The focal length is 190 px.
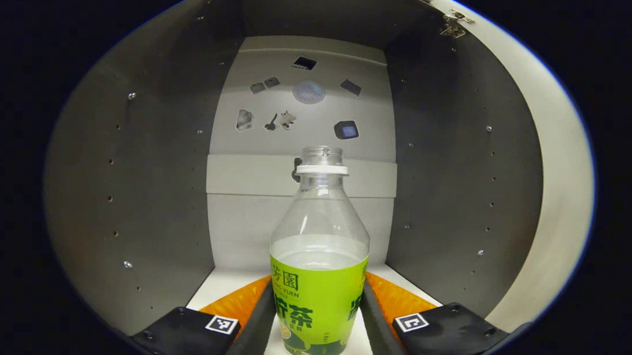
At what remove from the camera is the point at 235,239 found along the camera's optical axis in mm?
293

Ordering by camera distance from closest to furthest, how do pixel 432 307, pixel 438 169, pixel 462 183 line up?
pixel 432 307 < pixel 462 183 < pixel 438 169

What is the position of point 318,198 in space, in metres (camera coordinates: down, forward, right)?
(0.014, 0.106, 0.002)

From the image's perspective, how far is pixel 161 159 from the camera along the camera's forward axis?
0.153 meters

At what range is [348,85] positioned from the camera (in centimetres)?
34.9

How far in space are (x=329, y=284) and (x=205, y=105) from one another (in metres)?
0.329

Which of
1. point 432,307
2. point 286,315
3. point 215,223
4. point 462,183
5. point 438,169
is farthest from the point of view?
point 215,223

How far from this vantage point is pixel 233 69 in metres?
0.312

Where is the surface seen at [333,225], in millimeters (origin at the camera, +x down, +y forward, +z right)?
(30, 98, 10)

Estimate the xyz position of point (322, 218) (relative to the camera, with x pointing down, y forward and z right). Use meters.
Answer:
(0.026, 0.100, 0.004)

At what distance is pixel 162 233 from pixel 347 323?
0.211m

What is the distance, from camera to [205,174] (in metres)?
0.282

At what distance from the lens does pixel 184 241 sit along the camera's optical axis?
0.635ft

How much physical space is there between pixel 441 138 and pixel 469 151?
6.0 cm

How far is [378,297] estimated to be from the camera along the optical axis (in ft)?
0.297

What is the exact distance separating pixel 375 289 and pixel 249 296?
0.088 m

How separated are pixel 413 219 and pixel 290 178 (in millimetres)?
226

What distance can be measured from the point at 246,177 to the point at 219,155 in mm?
70

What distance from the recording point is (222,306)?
7.4cm

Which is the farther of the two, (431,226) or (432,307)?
(431,226)

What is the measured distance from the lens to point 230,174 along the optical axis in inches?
11.68

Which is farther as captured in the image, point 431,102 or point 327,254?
point 431,102

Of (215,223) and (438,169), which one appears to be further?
(215,223)
